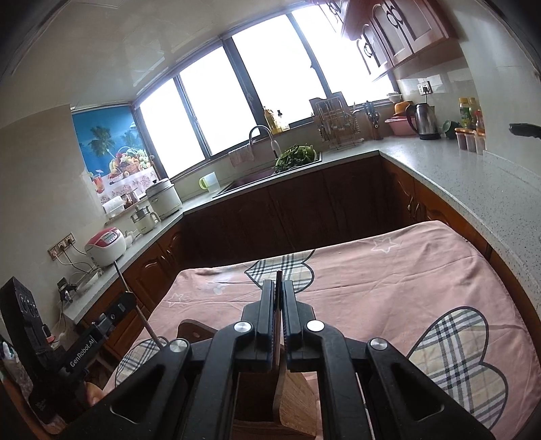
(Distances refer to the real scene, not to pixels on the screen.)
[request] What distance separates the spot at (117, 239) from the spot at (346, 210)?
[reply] about 1.48 meters
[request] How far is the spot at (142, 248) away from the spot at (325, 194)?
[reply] about 1.18 meters
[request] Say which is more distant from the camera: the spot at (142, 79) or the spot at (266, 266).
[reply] the spot at (142, 79)
